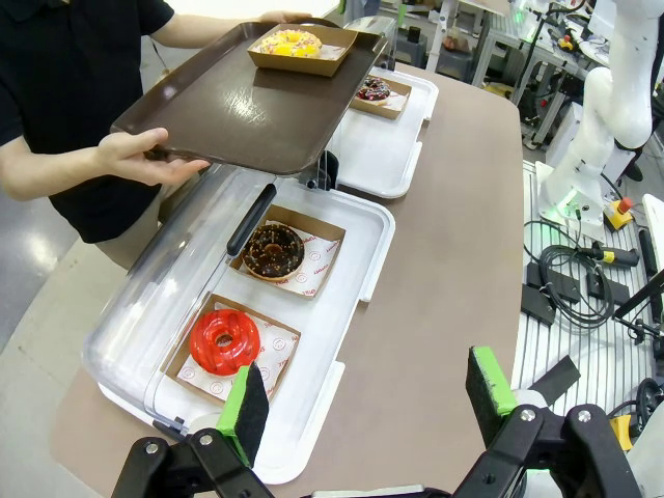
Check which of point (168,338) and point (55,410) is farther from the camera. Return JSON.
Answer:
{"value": "point (55,410)"}
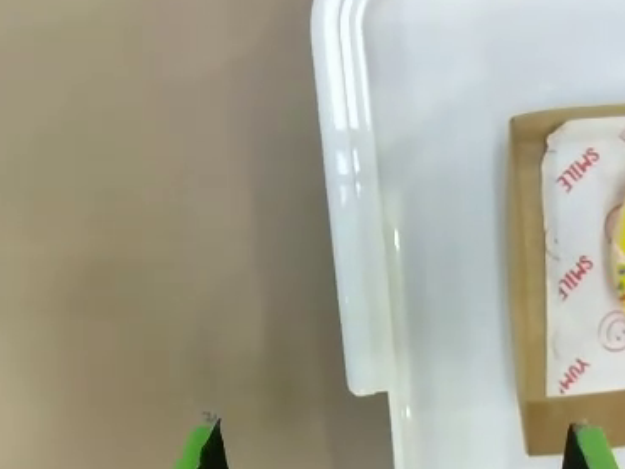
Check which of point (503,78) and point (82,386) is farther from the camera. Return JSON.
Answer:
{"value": "point (82,386)"}
